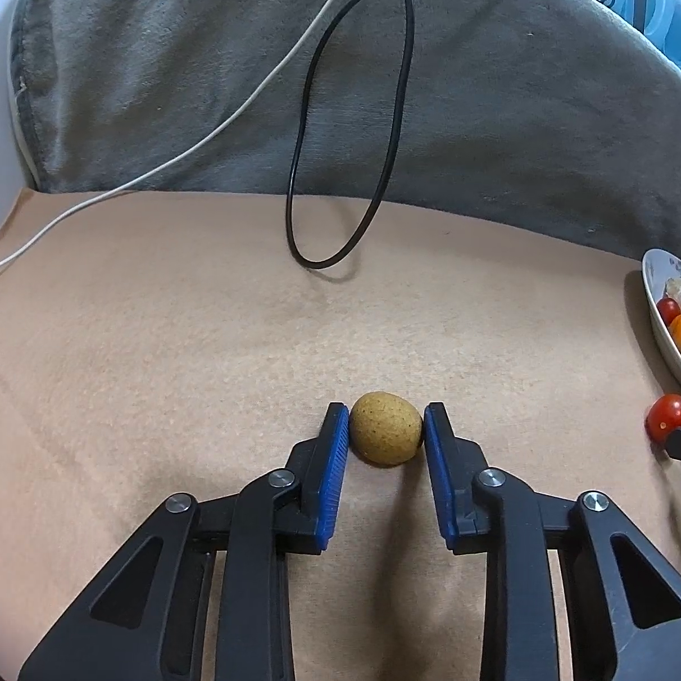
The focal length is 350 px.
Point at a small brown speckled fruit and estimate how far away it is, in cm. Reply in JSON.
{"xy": [385, 427], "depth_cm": 10.9}
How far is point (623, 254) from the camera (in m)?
0.277
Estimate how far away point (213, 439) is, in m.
0.106
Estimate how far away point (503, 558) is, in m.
0.052
